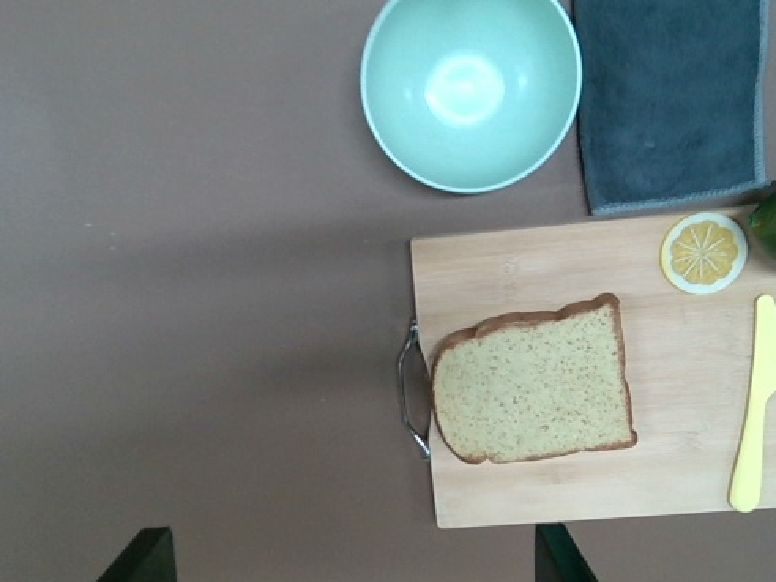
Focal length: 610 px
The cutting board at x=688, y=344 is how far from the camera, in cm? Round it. 45 centimeters.
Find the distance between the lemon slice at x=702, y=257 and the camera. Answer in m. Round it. 0.43 meters.
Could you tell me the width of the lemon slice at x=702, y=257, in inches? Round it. 2 inches.
